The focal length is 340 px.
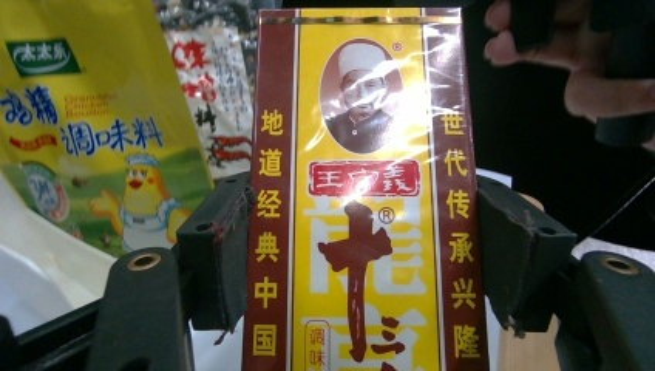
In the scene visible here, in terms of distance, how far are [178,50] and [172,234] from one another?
0.472 ft

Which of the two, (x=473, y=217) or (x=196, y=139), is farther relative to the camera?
(x=196, y=139)

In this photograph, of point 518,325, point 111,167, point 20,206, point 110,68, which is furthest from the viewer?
point 20,206

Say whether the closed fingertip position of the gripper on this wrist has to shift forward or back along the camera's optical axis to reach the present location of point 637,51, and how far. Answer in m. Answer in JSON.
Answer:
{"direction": "forward", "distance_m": 0.038}

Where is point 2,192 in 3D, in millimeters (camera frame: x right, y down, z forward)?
(-225, 5, 230)

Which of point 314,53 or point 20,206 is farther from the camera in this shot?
point 20,206

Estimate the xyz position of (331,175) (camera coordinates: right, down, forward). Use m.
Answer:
(0.001, -0.002, 0.081)

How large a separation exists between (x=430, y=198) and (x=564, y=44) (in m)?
0.159

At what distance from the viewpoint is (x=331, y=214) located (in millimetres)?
79

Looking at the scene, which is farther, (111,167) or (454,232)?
(111,167)

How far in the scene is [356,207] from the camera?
0.079 m

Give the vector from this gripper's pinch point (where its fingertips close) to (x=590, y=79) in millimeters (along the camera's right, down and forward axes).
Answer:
(123, -61, 54)

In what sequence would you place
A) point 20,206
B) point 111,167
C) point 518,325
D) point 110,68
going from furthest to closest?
1. point 20,206
2. point 111,167
3. point 110,68
4. point 518,325

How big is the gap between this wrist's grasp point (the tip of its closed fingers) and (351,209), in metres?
0.035

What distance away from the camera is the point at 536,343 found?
0.806 ft

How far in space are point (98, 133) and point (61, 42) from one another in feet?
0.167

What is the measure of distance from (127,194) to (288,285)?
0.181m

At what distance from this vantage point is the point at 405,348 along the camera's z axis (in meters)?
0.074

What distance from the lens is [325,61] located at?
0.284 feet

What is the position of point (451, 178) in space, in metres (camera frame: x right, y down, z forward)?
(0.030, -0.002, 0.080)

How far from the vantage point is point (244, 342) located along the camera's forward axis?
75 mm

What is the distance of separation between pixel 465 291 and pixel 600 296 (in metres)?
0.027

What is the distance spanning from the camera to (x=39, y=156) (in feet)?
0.693

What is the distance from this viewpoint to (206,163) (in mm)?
212

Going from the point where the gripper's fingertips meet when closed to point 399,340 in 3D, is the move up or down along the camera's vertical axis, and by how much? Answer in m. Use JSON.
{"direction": "down", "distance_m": 0.027}

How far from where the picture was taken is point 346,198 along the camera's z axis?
0.260 ft
